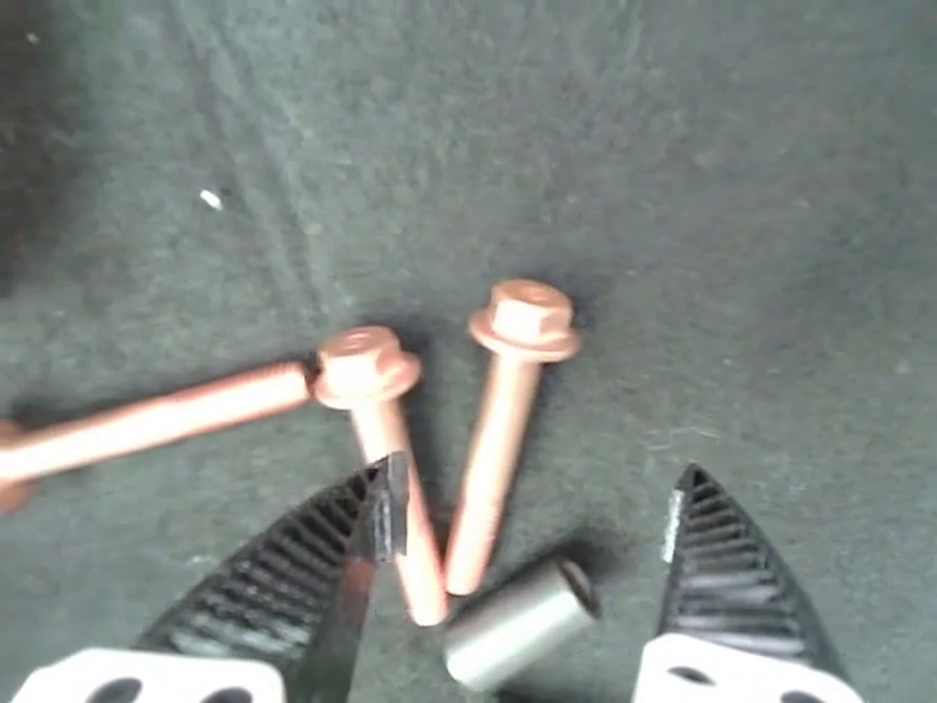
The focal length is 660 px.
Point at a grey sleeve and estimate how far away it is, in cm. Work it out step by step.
Position in the image: (520, 629)
Edges: (448, 670), (587, 577)
Apparent size = √((587 − 448)² + (670 − 577)²) = 167 px
Actual size ≈ 4.1 cm
Distance = focal length × actual size ÷ apparent size = 660 × 4.1 ÷ 167 = 16.2 cm
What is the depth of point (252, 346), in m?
0.134
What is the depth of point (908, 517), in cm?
16.3
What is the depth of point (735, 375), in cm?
14.4
